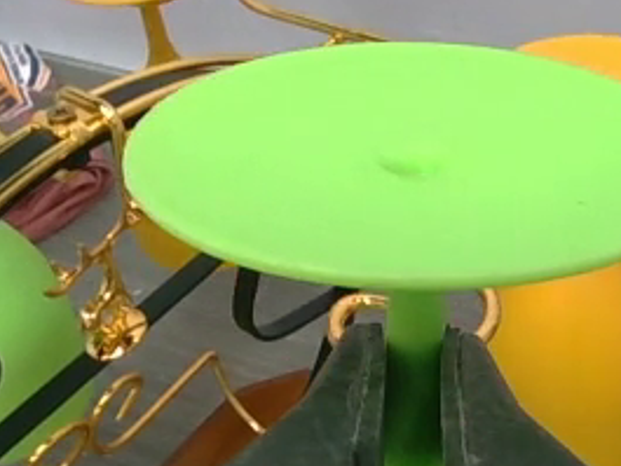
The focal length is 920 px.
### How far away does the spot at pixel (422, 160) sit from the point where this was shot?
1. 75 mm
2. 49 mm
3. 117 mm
3

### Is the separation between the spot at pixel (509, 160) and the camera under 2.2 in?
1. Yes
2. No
2

